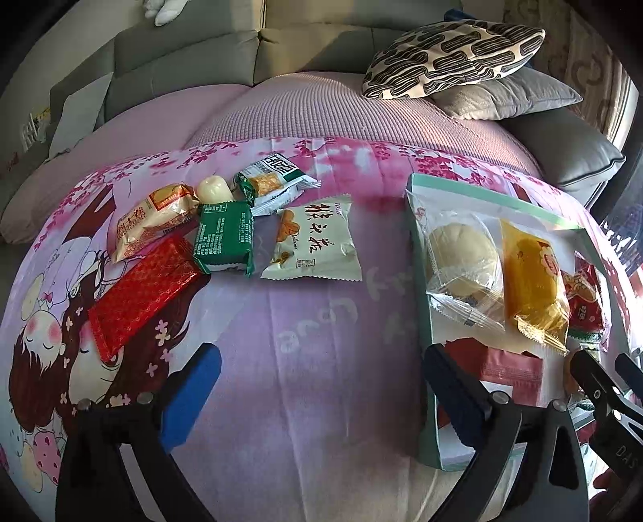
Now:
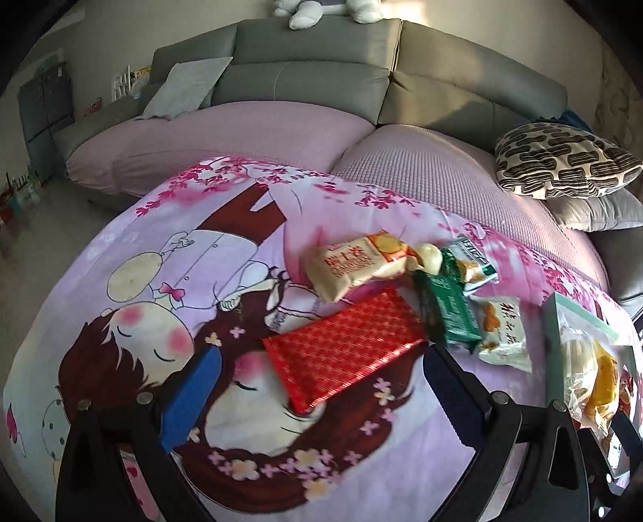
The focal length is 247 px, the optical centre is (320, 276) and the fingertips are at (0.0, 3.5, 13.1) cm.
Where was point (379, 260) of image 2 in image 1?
[151, 212]
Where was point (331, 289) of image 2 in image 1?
[116, 252]
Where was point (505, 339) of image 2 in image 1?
[306, 245]
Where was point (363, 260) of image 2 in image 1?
[139, 217]
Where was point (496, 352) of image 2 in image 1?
[294, 264]
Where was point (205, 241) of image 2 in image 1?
[64, 251]
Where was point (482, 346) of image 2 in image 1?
[273, 261]
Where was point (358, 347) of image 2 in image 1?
[138, 295]
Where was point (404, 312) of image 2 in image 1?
[182, 250]
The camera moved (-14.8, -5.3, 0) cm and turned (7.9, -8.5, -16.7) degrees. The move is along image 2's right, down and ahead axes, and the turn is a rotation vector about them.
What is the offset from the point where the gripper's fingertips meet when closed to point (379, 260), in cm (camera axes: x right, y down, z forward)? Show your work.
Same point in image 1: (151, 212)
Lens distortion: too large to triangulate
Estimated depth: about 19.8 cm
Right of the camera = (x - centre x) * depth / focal length = (379 - 320) * 19.8 / 247 = 4.7 cm
Down from the camera = (y - centre y) * depth / focal length = (260 - 276) * 19.8 / 247 = -1.3 cm
Offset = (right, down, depth) - fingertips = (4.7, -1.3, 19.8) - (0.0, 3.5, 13.1) = (4.7, -4.8, 6.7) cm
Between the fingers? no
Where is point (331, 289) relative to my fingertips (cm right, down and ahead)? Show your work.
Same point in image 1: (116, 252)
Lens distortion: too large to triangulate
Estimated depth: about 18.5 cm
Right of the camera = (x - centre x) * depth / focal length = (331 - 320) * 18.5 / 247 = 0.8 cm
Down from the camera = (y - centre y) * depth / focal length = (289 - 276) * 18.5 / 247 = 1.0 cm
Offset = (right, down, depth) - fingertips = (0.8, 1.0, 18.5) - (0.0, 3.5, 13.1) = (0.8, -2.5, 5.4) cm
Between the fingers? no
